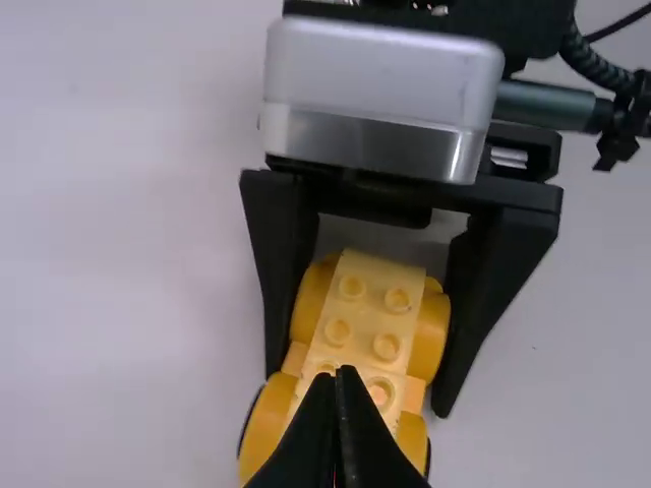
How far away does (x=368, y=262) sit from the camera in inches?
5.68

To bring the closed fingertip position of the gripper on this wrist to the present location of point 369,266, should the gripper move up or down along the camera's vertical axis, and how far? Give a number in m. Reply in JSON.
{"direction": "up", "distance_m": 0.028}

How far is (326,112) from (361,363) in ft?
0.256

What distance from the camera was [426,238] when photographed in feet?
0.649

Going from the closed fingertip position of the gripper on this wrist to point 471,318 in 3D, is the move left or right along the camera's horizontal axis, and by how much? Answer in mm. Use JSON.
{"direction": "right", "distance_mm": 45}

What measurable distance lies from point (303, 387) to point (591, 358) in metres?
0.127

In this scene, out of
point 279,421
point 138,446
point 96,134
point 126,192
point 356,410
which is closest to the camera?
point 356,410

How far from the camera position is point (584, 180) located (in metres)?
0.222

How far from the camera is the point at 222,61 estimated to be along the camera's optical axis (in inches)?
10.47

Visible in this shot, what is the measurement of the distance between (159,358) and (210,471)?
4.9 centimetres

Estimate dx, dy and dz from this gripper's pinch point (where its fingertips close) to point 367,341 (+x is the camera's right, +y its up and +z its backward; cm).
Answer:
(1.0, 0.4, -3.5)

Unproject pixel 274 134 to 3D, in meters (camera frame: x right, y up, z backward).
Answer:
(-0.014, 0.027, -0.095)

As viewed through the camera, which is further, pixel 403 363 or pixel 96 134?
pixel 96 134

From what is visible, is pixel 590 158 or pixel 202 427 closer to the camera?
pixel 202 427

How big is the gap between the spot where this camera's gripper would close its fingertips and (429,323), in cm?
5.1

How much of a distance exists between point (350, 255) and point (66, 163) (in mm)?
175

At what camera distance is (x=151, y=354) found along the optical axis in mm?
164

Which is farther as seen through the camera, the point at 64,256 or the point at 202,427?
the point at 64,256

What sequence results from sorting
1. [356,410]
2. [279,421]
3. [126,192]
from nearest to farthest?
[356,410]
[279,421]
[126,192]

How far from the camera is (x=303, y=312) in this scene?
139 mm

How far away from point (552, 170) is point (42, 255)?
0.717 ft

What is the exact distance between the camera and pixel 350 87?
8.8 cm

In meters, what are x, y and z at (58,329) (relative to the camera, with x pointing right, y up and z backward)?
(-0.118, -0.035, -0.167)

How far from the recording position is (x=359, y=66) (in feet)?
0.284

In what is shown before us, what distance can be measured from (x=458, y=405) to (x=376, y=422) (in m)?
0.106

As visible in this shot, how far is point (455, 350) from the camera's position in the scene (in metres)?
0.136

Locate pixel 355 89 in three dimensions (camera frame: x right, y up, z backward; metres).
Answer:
(0.005, 0.035, -0.088)
